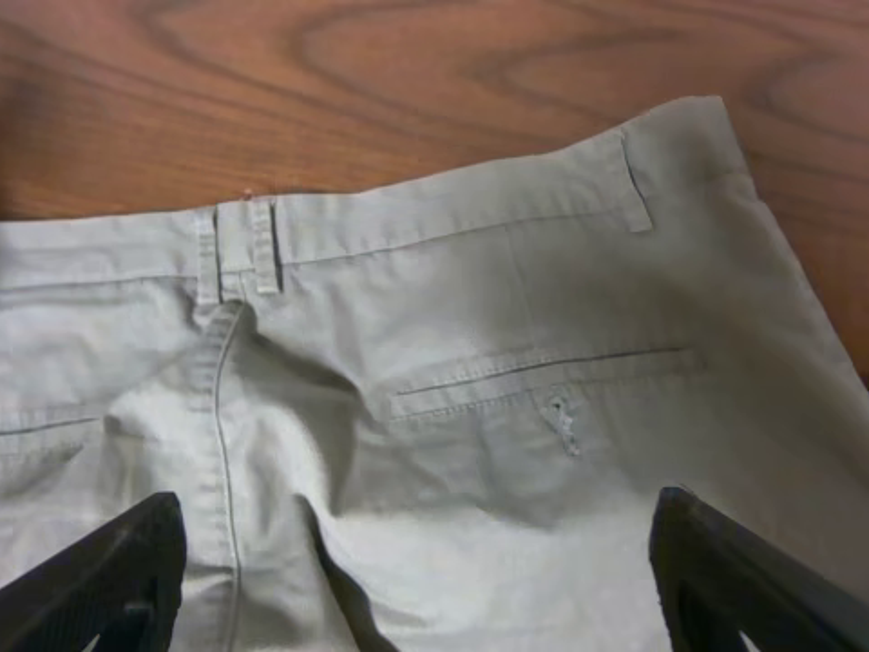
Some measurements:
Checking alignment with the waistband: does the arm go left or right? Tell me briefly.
Right for the waistband.
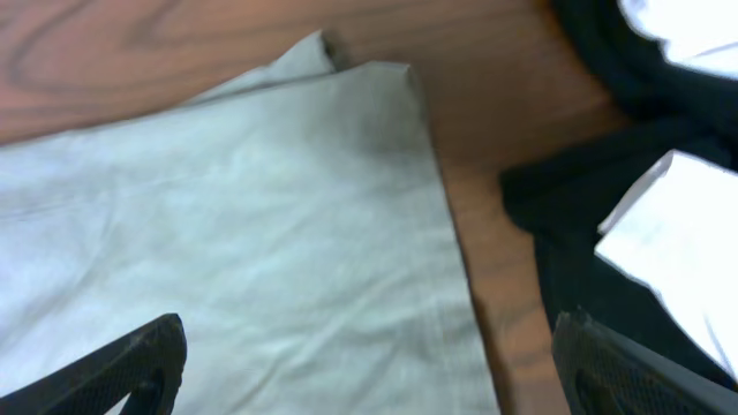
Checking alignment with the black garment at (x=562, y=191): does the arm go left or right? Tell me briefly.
Right for the black garment at (x=562, y=191).
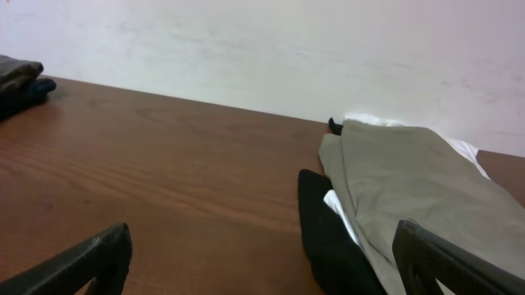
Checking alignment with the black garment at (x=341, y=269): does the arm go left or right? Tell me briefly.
Right for the black garment at (x=341, y=269).
